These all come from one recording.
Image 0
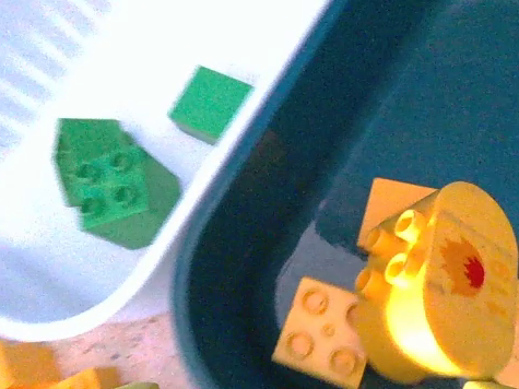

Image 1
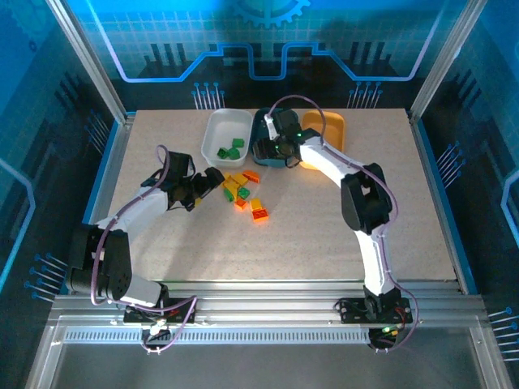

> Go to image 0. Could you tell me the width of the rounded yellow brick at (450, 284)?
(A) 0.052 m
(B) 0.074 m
(A) 0.052 m
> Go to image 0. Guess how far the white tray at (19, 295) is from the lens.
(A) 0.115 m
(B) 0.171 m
(B) 0.171 m
